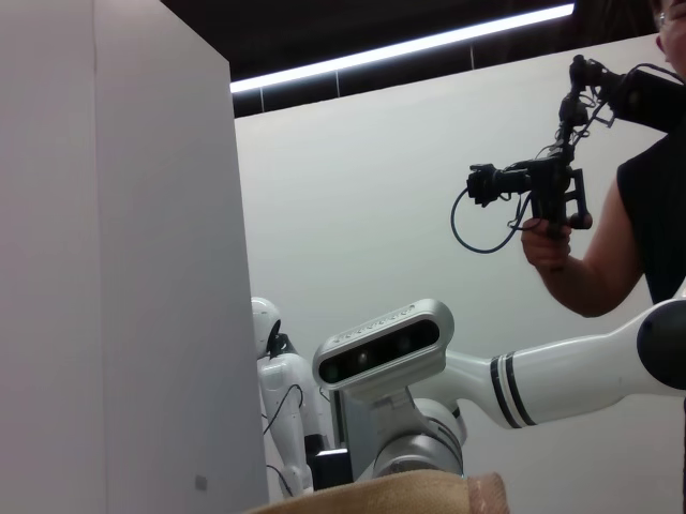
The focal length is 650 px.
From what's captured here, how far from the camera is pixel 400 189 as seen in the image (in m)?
3.464

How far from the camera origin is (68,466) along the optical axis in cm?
74.7

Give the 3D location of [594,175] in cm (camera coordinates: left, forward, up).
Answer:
(-121.8, 310.0, 40.2)

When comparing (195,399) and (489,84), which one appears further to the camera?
(489,84)

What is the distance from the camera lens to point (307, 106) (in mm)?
3891

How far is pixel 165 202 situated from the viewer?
41.86 inches

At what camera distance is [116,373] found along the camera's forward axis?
33.98 inches

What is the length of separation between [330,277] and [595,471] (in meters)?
1.519

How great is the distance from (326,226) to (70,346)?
2.768 metres

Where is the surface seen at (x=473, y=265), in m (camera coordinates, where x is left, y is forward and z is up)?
(-0.671, 3.189, -0.024)

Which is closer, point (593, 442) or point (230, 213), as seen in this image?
point (230, 213)

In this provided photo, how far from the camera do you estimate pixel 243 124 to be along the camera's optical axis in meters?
4.010

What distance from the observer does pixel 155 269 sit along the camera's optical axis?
0.998 meters

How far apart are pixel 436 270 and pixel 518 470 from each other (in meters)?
0.990

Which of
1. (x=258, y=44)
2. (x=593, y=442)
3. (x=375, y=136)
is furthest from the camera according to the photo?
(x=258, y=44)

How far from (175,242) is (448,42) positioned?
367.5 cm

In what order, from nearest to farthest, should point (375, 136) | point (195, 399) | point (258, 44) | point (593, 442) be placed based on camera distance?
point (195, 399), point (593, 442), point (375, 136), point (258, 44)

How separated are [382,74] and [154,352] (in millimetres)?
3905

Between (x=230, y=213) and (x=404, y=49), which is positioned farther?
(x=404, y=49)

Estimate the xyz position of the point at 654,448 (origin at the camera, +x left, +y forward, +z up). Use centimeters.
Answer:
(-136.0, 281.5, -80.5)

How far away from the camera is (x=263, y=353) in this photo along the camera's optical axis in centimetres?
239.4

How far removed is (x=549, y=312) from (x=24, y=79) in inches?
103.77

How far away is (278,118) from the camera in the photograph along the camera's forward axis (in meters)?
3.946
